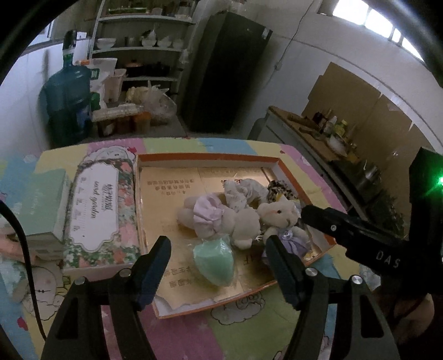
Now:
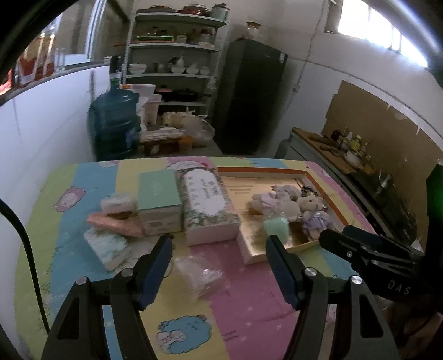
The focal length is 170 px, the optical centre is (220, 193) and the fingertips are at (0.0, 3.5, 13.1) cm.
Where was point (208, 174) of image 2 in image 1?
[111, 172]
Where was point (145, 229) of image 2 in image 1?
[38, 255]
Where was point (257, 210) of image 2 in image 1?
[187, 226]
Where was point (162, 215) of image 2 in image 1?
[43, 243]
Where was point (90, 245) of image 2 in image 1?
out of view
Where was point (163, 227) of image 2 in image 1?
[53, 254]
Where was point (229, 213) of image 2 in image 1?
[119, 247]
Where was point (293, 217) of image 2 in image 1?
[246, 241]
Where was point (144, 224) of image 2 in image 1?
[32, 251]
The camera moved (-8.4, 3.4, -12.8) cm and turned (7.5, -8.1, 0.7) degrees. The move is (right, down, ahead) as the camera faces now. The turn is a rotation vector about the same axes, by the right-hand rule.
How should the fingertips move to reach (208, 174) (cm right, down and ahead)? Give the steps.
Same point in image 1: (111, 172)
Lens distortion: too large to triangulate
Depth ≈ 31.6 cm
Right of the camera = (x − centre x) × depth ÷ focal length = (208 − 220) × 31.6 ÷ 170 = -2.2 cm
Down from the camera = (y − centre y) × depth ÷ focal length = (174 − 193) × 31.6 ÷ 170 = -3.5 cm
From the fingertips = (right, down, depth) − fingertips = (-2.2, -3.5, 31.6) − (0.0, 3.5, 13.1) = (-2.2, -7.0, 18.5) cm
Would closing now pinch that exact spot? no
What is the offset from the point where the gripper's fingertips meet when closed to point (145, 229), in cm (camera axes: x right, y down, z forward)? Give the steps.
Same point in image 1: (38, 255)
Lens distortion: too large to triangulate
Depth ≈ 24.6 cm
Right of the camera ≈ -11.7 cm
Down from the camera ≈ 5.6 cm
From the fingertips = (right, down, depth) − fingertips = (-11.7, 5.6, 24.6) − (0.0, 3.5, 13.1) = (-11.7, 2.1, 11.5) cm
Would closing now pinch that exact spot? no
